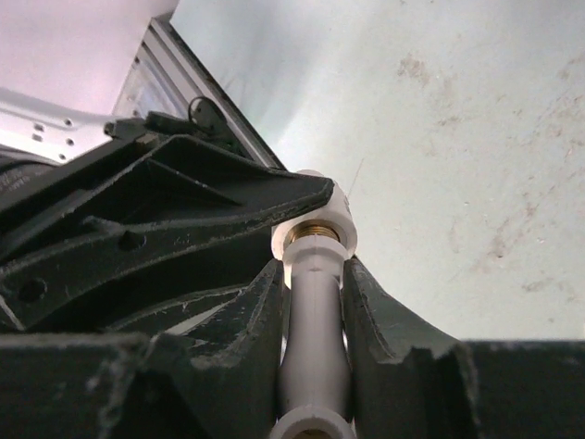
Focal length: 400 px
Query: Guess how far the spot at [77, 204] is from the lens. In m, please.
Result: Around 0.146m.
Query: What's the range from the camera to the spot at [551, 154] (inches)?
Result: 11.1in.
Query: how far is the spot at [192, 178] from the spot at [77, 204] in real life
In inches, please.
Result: Close to 2.0in.
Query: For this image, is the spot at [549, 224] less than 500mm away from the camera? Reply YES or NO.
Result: YES
